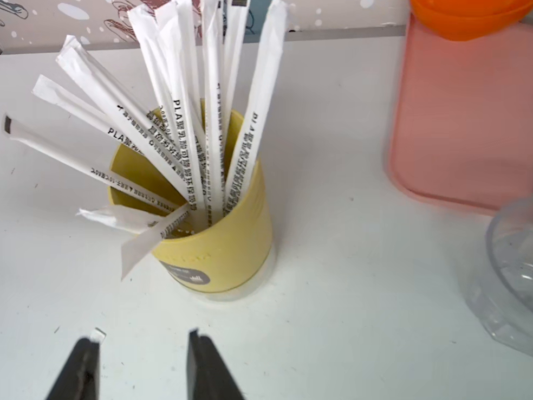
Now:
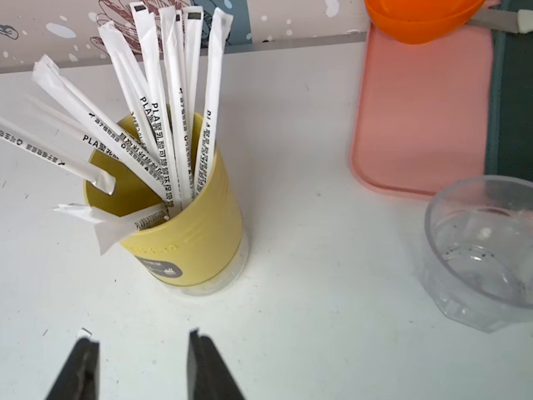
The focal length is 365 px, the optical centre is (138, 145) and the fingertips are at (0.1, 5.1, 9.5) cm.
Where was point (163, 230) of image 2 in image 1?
[198, 240]
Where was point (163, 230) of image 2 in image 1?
[197, 240]
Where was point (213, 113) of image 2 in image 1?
[260, 117]
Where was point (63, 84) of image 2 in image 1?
[91, 72]
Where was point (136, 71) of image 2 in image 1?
[163, 61]
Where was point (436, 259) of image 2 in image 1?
[496, 278]
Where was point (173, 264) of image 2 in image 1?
[201, 272]
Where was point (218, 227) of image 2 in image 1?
[250, 234]
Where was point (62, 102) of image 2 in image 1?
[88, 91]
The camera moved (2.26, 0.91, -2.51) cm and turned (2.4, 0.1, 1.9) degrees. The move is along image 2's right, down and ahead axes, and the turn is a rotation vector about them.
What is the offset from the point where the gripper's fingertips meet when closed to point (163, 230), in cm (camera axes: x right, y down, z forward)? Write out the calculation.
In image 1: (198, 240)
Lens distortion: small
Without the rotation = (198, 240) rotated by (-2.4, -0.1, -1.9) degrees = (201, 254)
Disparity in x = 201 − 163 = 38 px
Pixels from centre = 201 − 138 = 63 px
Depth = (focal length × move right − pixels from centre × move ahead) / disparity = (365 × 2.26 − 63 × (-2.51)) / 38 = (824.9 − (-158.13)) / 38 = 983.03 / 38 = 25.9 cm
Right of the camera ≈ 1.8 cm
Down from the camera ≈ 5.6 cm
From the fingertips = (right, down, depth) − fingertips = (1.8, 5.6, 25.9) − (0.1, 5.1, 9.5) = (1.7, 0.5, 16.4) cm
Between the fingers? no
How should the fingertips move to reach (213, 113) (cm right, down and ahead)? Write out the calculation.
In image 1: (260, 117)
Lens distortion: small
Without the rotation = (260, 117) rotated by (-2.4, -0.1, -1.9) degrees = (258, 128)
Disparity in x = 258 − 213 = 45 px
Pixels from centre = 258 − 138 = 120 px
Depth = (focal length × move right − pixels from centre × move ahead) / disparity = (365 × 2.26 − 120 × (-2.51)) / 45 = (824.9 − (-301.2)) / 45 = 1126.1 / 45 = 25.0 cm
Right of the camera = (x − centre x) × depth / focal length = (213 − 138) × 25.0 / 365 = 5.1 cm
Down from the camera = (y − centre y) × depth / focal length = (113 − 145) × 25.0 / 365 = -2.2 cm
From the fingertips = (right, down, depth) − fingertips = (5.1, -2.2, 25.0) − (0.1, 5.1, 9.5) = (5.0, -7.3, 15.5) cm
Between the fingers? no
